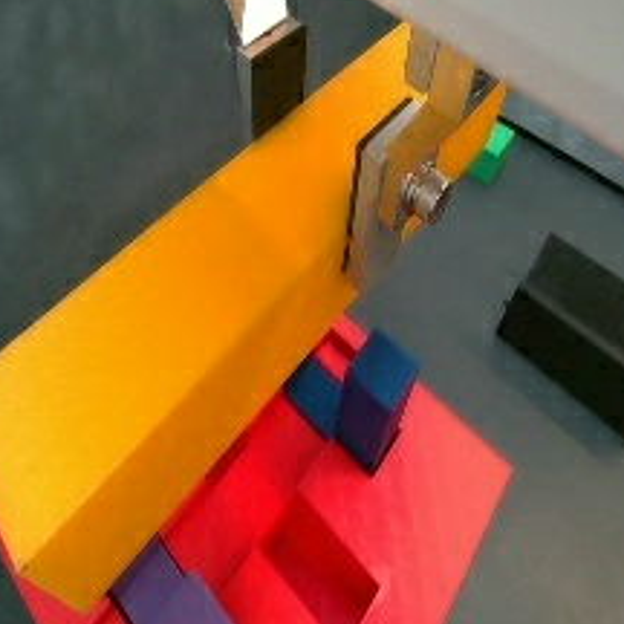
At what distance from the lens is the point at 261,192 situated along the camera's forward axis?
12.8 cm

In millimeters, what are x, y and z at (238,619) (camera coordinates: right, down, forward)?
(-38, 120, 234)

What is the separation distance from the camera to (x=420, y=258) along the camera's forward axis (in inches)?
17.43

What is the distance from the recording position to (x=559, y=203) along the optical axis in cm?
49.7

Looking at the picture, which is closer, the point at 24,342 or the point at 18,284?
the point at 24,342

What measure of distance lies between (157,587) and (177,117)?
0.32 meters

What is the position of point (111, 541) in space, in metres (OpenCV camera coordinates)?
(-0.046, 0.039, 0.101)

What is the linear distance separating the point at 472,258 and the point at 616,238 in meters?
0.16

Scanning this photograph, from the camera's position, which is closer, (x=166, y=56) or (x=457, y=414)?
(x=457, y=414)

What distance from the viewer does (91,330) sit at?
10.3 cm

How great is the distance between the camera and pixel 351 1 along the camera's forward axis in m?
0.57

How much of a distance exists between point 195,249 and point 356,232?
0.04 meters

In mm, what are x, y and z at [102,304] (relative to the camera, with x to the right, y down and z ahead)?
(-51, -1, 107)

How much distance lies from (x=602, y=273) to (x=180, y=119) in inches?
15.61

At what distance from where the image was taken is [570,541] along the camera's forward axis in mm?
322

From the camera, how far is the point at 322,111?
14.7 cm

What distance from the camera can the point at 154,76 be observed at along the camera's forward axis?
1.350 feet

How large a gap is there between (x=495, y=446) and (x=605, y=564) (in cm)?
8.6

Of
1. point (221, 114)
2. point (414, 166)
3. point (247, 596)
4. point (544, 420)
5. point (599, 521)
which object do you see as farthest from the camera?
point (221, 114)

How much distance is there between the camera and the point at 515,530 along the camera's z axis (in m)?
0.32

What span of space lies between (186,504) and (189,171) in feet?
0.85

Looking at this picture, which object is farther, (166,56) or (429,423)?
(166,56)

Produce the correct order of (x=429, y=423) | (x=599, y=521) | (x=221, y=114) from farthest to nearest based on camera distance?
(x=221, y=114) > (x=599, y=521) > (x=429, y=423)
